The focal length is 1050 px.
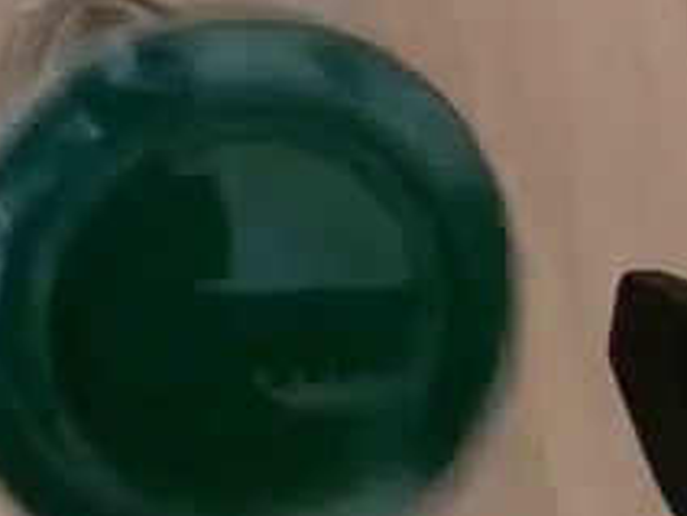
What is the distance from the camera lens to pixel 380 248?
81 millimetres

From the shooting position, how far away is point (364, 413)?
0.082 m

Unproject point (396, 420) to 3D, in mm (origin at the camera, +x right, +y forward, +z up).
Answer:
(4, 83, -12)

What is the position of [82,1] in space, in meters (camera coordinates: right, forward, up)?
(-0.044, 0.170, 0.043)

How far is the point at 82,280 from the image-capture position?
75mm

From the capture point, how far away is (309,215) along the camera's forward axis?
79 mm

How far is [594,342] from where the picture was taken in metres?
0.215

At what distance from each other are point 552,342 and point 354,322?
0.136 metres

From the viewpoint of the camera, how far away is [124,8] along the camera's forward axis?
0.567 feet

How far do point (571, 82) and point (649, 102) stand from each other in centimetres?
1.7

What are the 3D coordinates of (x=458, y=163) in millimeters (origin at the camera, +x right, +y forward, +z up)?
(8, 82, 7)

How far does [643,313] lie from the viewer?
0.365ft

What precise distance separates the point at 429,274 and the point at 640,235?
142 millimetres

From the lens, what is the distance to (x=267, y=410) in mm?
80

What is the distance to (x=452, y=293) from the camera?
0.271 feet
